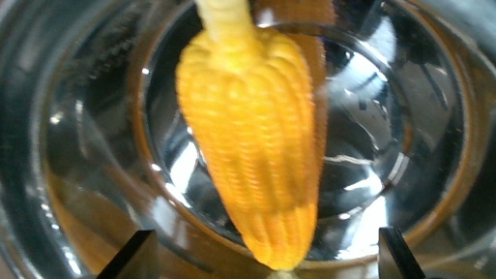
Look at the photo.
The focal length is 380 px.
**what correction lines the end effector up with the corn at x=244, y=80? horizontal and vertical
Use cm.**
1 to the left, 7 up

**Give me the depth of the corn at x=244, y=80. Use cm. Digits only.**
15

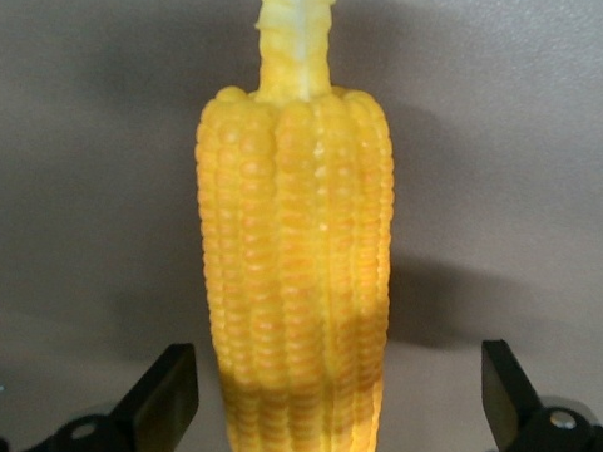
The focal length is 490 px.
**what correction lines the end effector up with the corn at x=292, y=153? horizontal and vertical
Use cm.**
1 to the left, 7 up

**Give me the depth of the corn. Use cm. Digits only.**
11

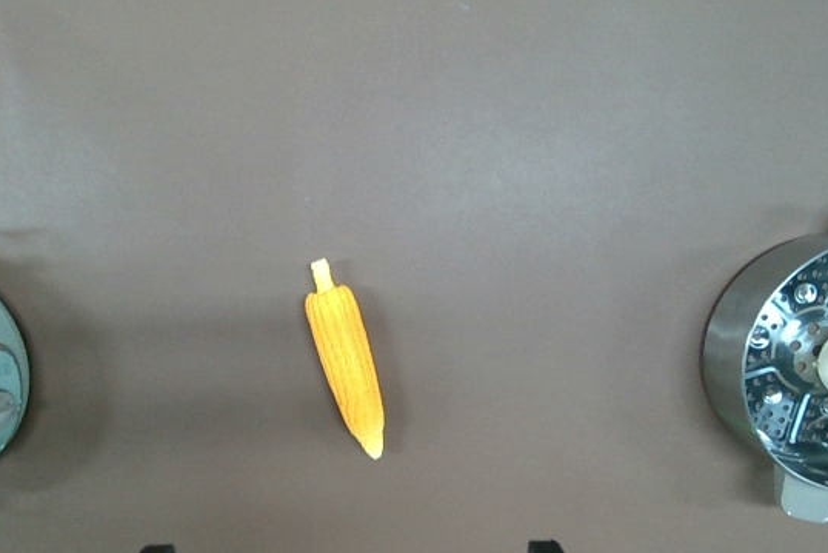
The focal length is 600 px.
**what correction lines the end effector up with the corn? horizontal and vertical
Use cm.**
4 to the left, 0 up

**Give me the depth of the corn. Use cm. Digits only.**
58

